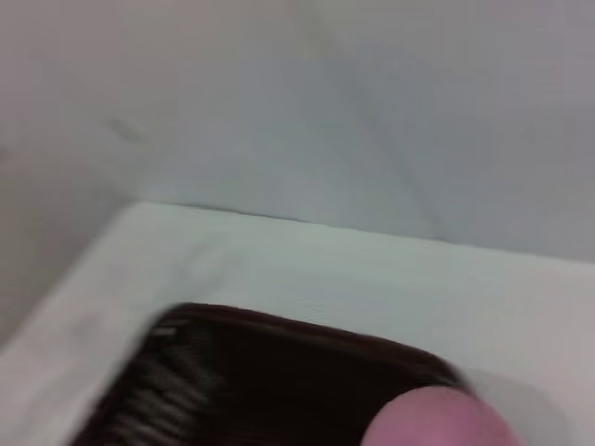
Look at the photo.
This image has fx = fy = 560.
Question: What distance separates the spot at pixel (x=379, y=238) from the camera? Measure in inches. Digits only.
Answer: 22.9

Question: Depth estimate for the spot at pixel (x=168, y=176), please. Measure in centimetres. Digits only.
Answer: 72.5

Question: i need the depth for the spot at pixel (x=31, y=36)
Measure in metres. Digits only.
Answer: 0.605

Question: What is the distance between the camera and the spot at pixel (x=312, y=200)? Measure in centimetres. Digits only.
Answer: 59.4

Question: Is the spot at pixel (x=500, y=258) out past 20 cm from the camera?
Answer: Yes

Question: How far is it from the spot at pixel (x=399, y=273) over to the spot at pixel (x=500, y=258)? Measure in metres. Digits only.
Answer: 0.093

